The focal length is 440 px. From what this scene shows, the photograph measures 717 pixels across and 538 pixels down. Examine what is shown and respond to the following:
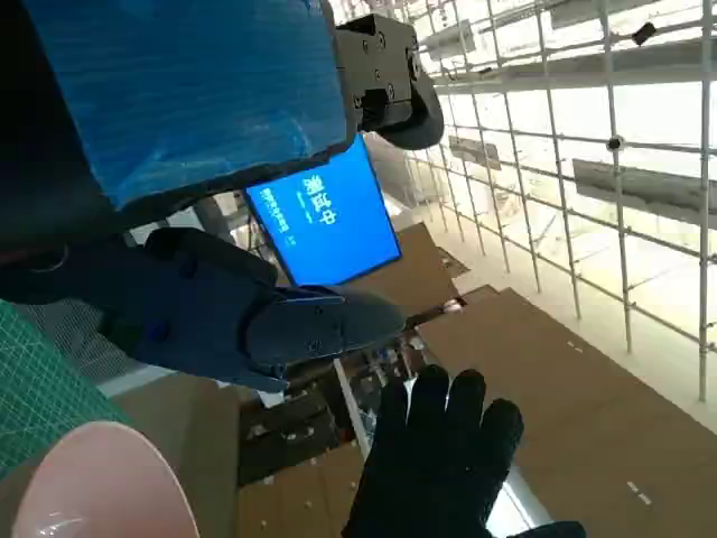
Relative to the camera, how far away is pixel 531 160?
3.65 m

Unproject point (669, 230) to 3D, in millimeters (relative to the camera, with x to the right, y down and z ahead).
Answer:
(1927, -256, 2684)

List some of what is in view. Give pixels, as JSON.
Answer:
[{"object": "glove", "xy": [443, 460]}]

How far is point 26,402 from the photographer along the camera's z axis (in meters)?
0.36

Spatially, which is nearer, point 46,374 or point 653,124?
point 46,374

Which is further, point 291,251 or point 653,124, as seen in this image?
point 653,124

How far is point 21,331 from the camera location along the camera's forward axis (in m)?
0.39

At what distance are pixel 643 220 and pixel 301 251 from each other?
2594mm

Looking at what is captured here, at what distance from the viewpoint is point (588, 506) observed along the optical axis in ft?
6.67

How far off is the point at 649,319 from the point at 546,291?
93.0 cm

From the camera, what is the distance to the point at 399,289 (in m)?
3.82

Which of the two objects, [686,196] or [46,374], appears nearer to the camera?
[46,374]

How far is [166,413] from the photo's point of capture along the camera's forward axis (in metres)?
2.18

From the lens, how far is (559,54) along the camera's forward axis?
2914 millimetres

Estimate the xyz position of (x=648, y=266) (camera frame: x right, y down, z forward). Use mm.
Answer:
(1971, -38, 2949)

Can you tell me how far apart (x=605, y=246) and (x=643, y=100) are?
1.12m

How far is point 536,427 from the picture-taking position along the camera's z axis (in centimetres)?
246.9

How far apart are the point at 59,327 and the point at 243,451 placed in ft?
6.01
